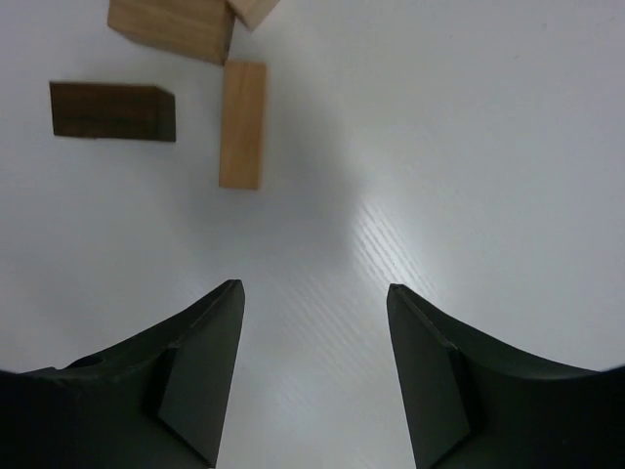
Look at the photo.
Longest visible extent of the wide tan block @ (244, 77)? Approximately 7.2 cm
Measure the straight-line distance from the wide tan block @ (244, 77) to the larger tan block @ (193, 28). Approximately 3.5 cm
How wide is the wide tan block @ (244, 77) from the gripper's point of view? Approximately 2.4 cm
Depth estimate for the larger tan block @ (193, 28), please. Approximately 20.4 cm
